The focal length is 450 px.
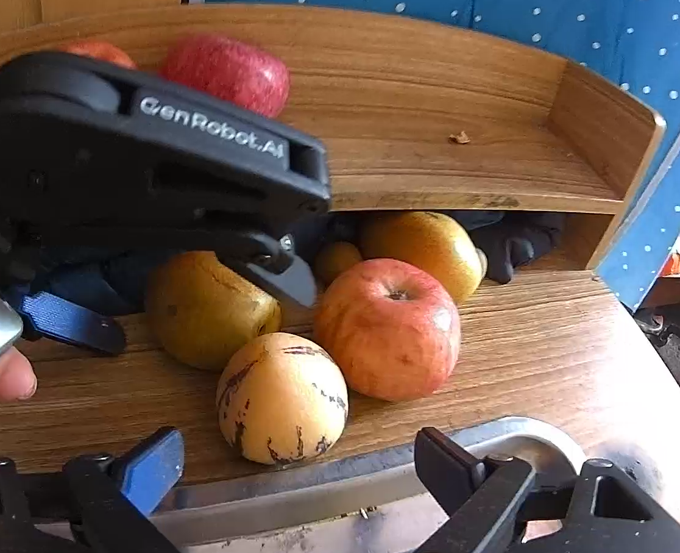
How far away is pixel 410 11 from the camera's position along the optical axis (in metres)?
0.275

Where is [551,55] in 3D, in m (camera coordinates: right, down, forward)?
(0.173, -0.181, 0.305)

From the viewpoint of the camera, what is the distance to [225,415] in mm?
159

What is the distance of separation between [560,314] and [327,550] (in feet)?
0.710

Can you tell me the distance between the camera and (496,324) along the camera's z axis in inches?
10.31

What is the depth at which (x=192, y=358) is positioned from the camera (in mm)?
184

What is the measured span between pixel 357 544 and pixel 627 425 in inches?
7.00

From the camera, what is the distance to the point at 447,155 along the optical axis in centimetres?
26.5

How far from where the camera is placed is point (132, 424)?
177 mm

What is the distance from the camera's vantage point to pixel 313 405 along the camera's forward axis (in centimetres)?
15.5

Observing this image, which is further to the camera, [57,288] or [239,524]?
[57,288]

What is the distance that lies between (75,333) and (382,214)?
0.546 feet

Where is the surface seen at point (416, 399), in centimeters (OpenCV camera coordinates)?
(3.8, 6.0, 21.3)

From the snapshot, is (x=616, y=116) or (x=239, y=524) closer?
(x=239, y=524)

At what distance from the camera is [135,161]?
83 millimetres

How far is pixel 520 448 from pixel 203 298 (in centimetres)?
15.9

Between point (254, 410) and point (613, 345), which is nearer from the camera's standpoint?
point (254, 410)

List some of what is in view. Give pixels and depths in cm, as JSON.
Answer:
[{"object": "yellow purple-striped melon", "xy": [282, 399], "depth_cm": 15.2}, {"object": "red-yellow apple", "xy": [389, 329], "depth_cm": 18.0}, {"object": "brown-green pear", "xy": [209, 314], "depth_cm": 17.8}]
